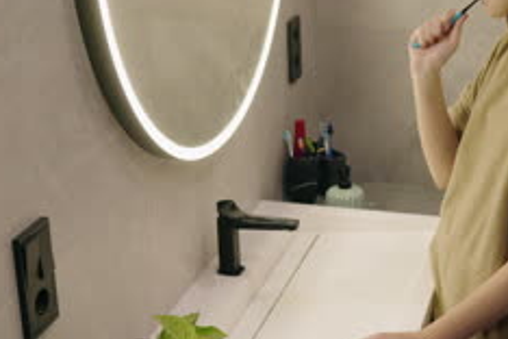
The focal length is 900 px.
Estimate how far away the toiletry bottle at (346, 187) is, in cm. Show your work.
Endpoints: (324, 193), (364, 193)
Actual size ≈ 8.0 cm
Size in pixels = 364 - 324 = 40 px
Depth = focal length × actual size / size in pixels = 900 × 8.0 / 40 = 180.0 cm
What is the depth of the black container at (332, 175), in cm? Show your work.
Endpoints: (324, 152), (324, 194)
Actual size ≈ 8.5 cm
Size in pixels = 194 - 152 = 42 px
Depth = focal length × actual size / size in pixels = 900 × 8.5 / 42 = 182.1 cm
